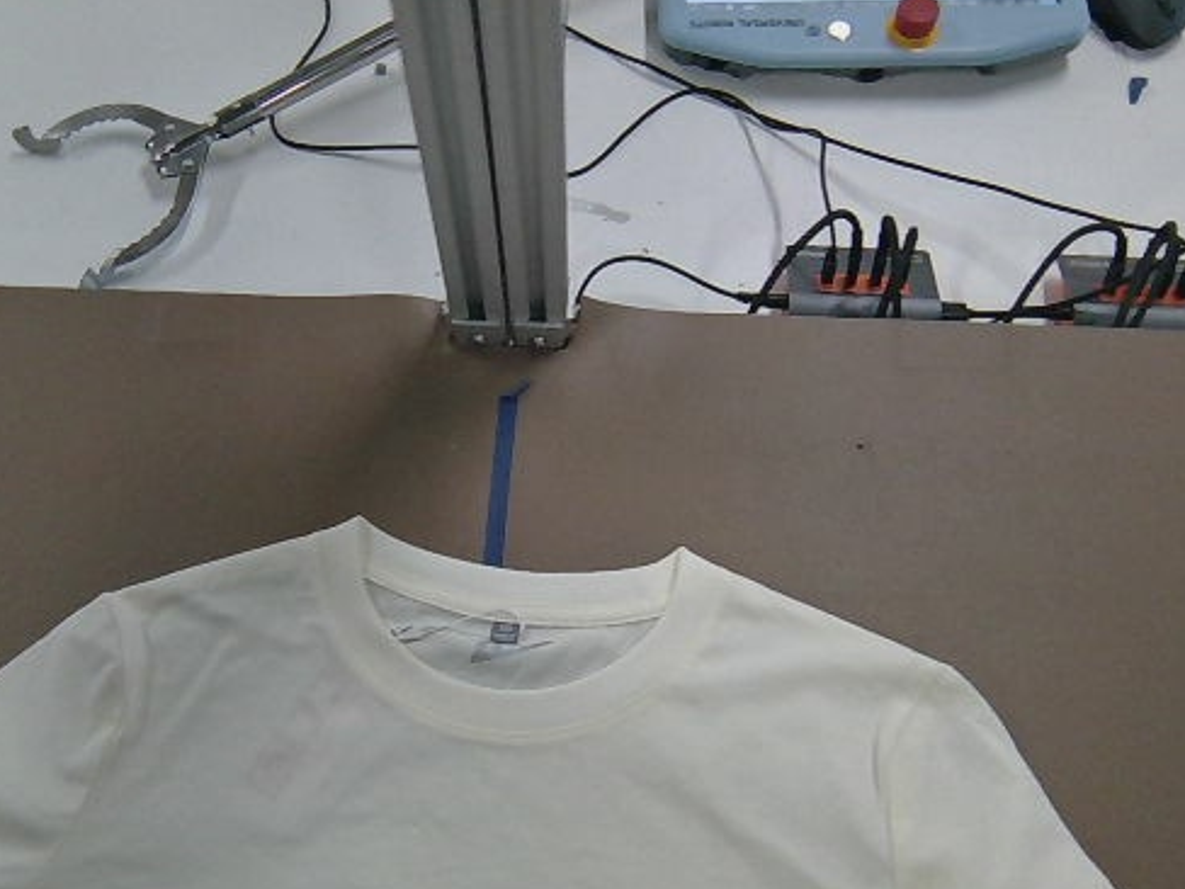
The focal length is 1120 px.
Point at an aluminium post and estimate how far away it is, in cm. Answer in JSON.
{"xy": [491, 142], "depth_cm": 46.8}
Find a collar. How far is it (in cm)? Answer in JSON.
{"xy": [516, 649], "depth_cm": 50.6}
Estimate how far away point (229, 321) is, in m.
0.58
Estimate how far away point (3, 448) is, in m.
0.55
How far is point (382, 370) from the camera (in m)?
0.57
